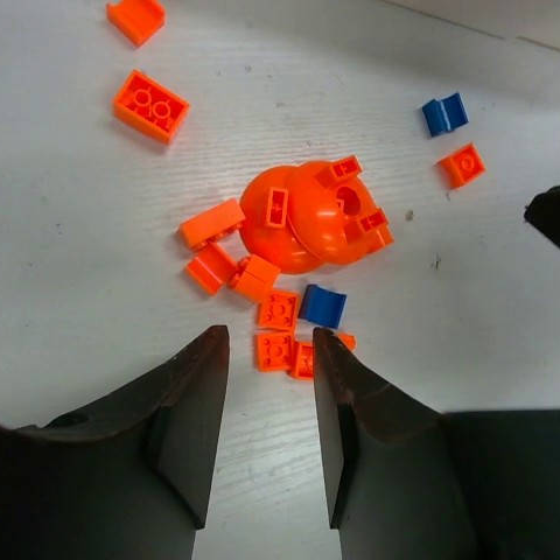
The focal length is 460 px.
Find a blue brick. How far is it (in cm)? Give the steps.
Location: (323, 306)
Edges: (302, 301), (342, 312)
Size in the image = √((342 - 302)² + (312 - 301)²) = 41 px
Physical size ≈ 1.8 cm
Distance = focal length × physical size / size in the image = 460 × 1.8 / 41 = 20.2 cm
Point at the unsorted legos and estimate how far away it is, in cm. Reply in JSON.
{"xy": [277, 208], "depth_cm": 17.8}
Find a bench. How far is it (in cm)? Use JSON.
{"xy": [36, 233], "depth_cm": 16.8}
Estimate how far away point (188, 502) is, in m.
0.094
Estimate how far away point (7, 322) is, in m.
0.164
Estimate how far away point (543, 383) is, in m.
0.239
